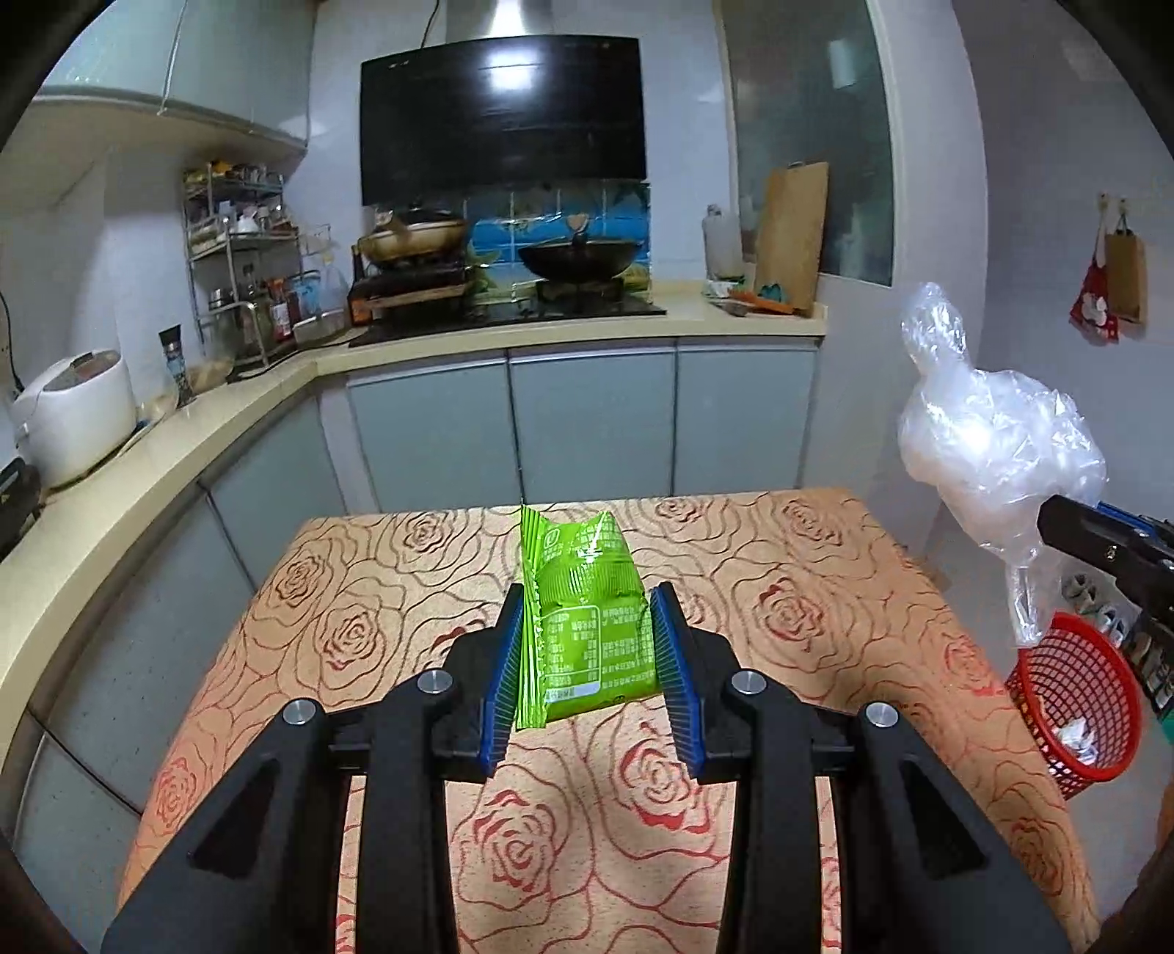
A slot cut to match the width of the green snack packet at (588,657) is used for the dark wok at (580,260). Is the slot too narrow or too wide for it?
too narrow
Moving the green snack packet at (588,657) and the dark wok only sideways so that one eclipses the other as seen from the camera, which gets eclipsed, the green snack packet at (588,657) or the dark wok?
the dark wok
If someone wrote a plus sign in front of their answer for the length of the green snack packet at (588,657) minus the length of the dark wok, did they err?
yes
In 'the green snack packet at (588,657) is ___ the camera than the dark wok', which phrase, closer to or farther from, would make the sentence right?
closer to
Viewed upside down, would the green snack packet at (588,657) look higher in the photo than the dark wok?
yes
